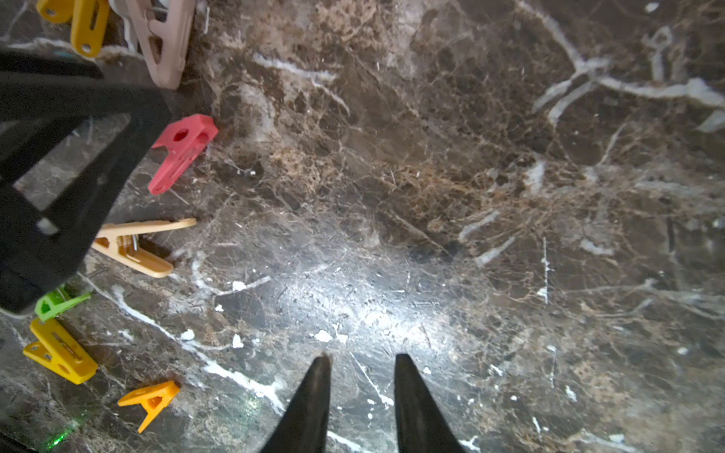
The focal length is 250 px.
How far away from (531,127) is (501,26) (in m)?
0.05

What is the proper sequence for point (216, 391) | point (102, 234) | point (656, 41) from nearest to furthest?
point (656, 41), point (102, 234), point (216, 391)

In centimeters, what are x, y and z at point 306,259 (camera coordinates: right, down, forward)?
(-3.3, 2.0, 15.7)

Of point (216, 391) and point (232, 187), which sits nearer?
point (232, 187)

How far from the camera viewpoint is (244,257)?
0.16m

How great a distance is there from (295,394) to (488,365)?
0.412ft

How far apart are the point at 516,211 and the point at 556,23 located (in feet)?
0.27

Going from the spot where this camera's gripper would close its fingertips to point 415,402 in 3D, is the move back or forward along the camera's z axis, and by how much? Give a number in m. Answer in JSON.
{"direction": "back", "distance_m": 0.025}

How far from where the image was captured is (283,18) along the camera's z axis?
0.440 feet

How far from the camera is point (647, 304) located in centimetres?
13.0

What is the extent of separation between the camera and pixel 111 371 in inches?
7.98

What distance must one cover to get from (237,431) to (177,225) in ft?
0.50

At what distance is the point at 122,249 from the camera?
0.17m

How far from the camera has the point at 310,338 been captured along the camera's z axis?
0.546 ft

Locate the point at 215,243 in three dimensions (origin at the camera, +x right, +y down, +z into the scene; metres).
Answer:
(-0.094, 0.011, 0.165)

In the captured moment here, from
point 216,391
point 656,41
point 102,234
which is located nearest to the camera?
point 656,41

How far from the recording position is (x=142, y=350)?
19.3 centimetres

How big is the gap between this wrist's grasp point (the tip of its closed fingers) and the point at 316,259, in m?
0.07

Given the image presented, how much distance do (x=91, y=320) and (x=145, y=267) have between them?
0.09 meters

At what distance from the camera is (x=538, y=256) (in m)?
0.14

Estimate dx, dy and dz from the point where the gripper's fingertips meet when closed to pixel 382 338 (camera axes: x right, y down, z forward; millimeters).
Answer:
(13, 15, 63)

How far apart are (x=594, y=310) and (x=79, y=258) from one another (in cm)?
23.7

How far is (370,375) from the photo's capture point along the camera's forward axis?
16.4cm

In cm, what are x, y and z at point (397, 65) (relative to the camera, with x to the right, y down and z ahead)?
(1.9, -7.6, 12.9)

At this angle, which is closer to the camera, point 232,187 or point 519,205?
point 519,205

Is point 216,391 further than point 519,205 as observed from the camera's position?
Yes

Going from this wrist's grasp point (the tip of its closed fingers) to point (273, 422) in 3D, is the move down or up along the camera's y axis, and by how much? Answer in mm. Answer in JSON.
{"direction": "down", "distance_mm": 83}
